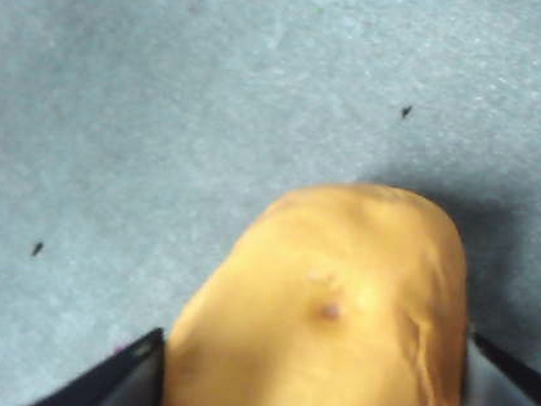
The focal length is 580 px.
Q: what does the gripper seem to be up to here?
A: it looks like it's holding, or about to grab, the yellow-orange lump between its fingers.
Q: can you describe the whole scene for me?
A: a yellow-orange, rounded lump that looks like a potato sits at the bottom of the view, with dark gripper parts on either side of it. behind it is a plain grey-blue surface with a couple of small dark specks on it. the picture is a bit blurry.
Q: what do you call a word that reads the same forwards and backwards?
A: it's called a palindrome.
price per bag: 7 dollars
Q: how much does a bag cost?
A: a bag costs 7 dollars.
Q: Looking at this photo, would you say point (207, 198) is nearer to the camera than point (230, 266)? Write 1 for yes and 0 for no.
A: 0
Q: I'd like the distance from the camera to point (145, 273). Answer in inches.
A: 6.9
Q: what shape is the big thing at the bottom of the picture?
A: it's a rounded lump, a bit like an oval with a blunt top.
